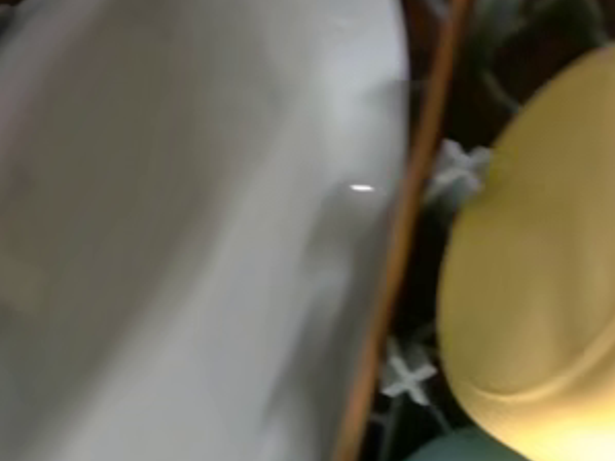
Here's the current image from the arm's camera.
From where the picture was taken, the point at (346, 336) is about 220 mm away.
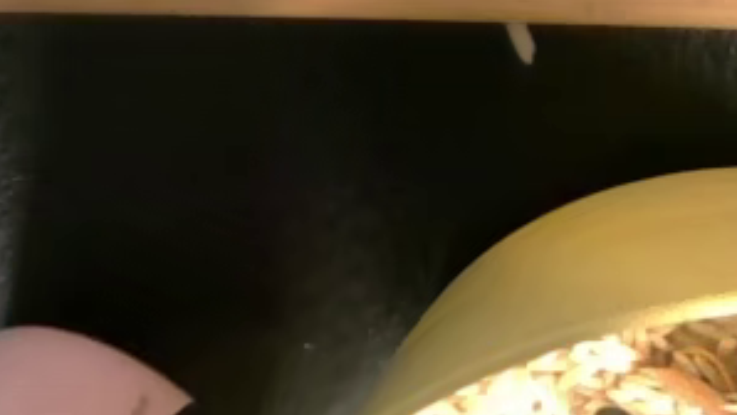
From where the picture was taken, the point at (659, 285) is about 72 mm away.
